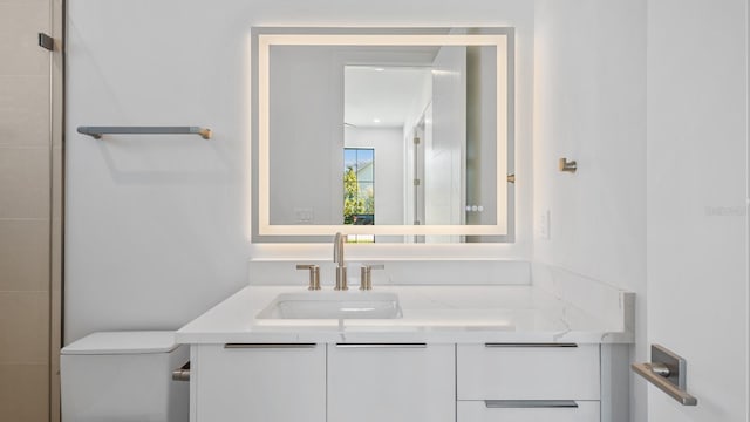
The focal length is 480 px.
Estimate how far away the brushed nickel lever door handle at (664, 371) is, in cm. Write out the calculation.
Opposite edges: (634, 362), (695, 406)
Real size ≈ 11.8 cm
Size in the image = √((695 − 634)² + (406 − 362)²) = 75 px
Distance from the camera = focal length × real size ÷ size in the image = 480 × 11.8 ÷ 75 = 75.5 cm
